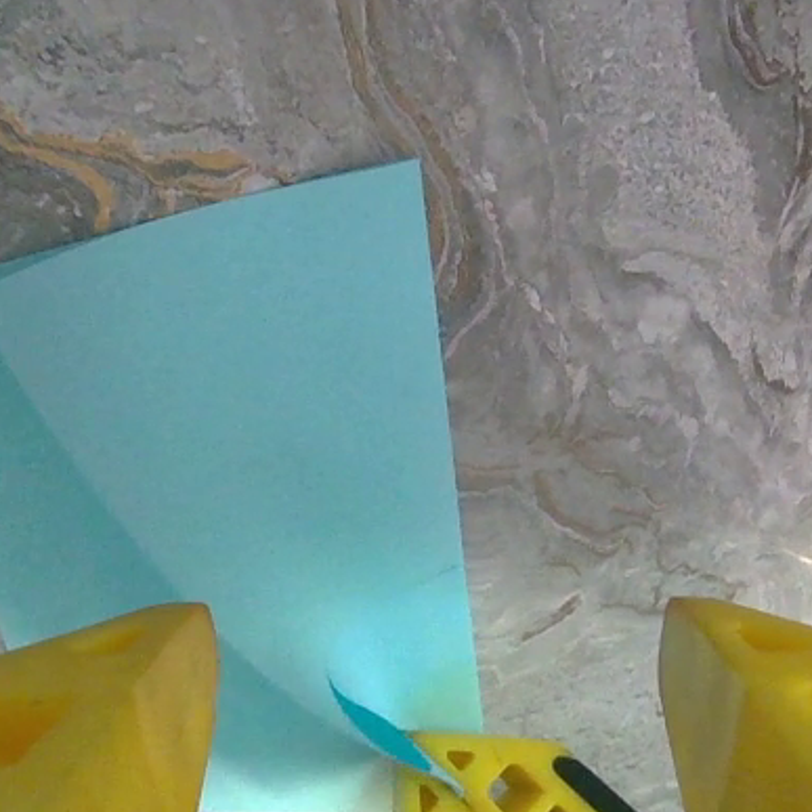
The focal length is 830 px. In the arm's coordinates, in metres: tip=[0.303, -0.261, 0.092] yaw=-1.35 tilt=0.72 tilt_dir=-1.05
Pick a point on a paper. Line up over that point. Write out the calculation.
Paper: at (191, 403)
Spot straight below the gripper: (162, 450)
Offset right in the picture: about 0.007 m
Offset up in the picture: about 0.008 m
Picture right, in the arm's axes = (cos(yaw), sin(yaw)) = (cos(-1.35), sin(-1.35)) = (0.219, -0.976)
Picture up, in the arm's axes = (-sin(yaw), cos(yaw)) = (0.976, 0.219)
Move = offset right * picture right + offset up * picture up = 0.007 * (0.219, -0.976) + 0.008 * (0.976, 0.219) = (0.009, -0.005) m
Target = tip + move = (0.303, -0.261) + (0.009, -0.005) = (0.312, -0.266) m
Length of the move = sqrt(0.009^2 + (-0.005)^2) = 0.010 m
Lined up before the move (within 0.02 m)? 0.010 < 0.02, so yes
